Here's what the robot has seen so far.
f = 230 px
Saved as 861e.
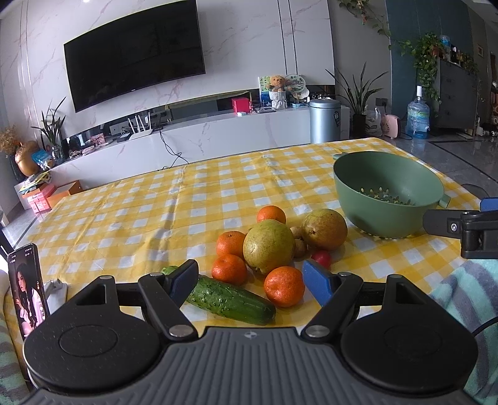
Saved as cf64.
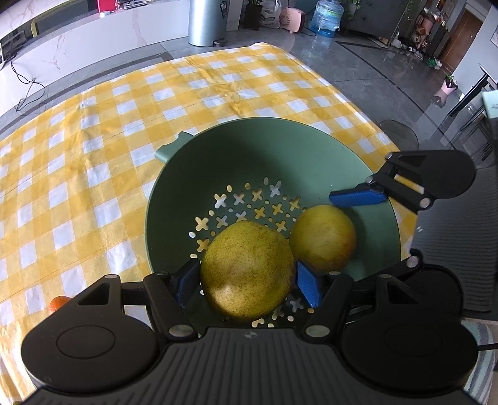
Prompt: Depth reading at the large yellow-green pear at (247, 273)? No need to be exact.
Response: 124mm

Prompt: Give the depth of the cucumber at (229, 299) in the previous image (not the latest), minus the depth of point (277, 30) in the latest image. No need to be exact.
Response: -1326mm

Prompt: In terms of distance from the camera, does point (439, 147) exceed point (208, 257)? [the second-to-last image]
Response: Yes

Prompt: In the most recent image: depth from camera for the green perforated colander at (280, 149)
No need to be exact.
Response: 226mm

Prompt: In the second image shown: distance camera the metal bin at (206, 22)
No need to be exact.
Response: 1053mm

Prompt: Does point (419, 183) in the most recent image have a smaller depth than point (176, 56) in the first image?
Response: Yes

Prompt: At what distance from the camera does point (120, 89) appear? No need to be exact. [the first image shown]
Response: 1532mm

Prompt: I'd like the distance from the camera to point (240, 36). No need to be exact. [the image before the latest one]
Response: 1566mm

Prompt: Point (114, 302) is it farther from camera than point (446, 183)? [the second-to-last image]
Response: No

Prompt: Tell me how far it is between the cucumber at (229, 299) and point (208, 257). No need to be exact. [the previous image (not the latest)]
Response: 116mm

